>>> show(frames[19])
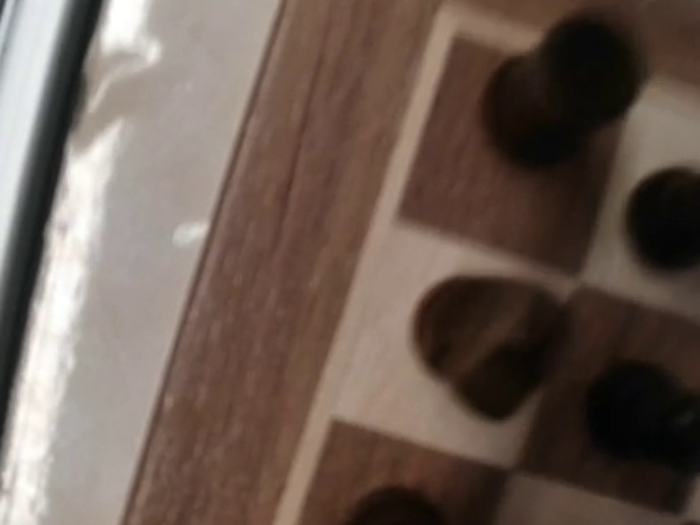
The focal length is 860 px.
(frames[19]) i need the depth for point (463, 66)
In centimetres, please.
about 13.0 cm
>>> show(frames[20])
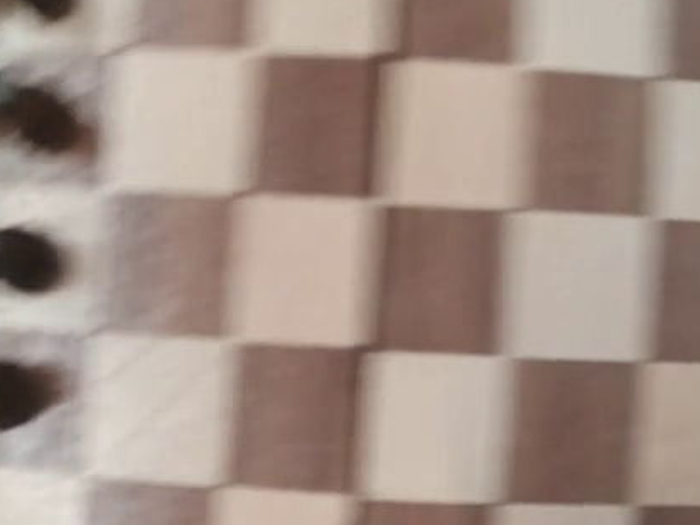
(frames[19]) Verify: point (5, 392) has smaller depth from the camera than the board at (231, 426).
no
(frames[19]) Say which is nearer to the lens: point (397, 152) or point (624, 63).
point (624, 63)
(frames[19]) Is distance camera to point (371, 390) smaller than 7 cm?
no
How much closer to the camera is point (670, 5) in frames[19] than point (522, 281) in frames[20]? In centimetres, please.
4.7 cm
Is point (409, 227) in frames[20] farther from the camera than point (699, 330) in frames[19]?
yes
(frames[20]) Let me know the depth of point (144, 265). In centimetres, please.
about 17.9 cm
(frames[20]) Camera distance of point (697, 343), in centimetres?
about 17.8 cm
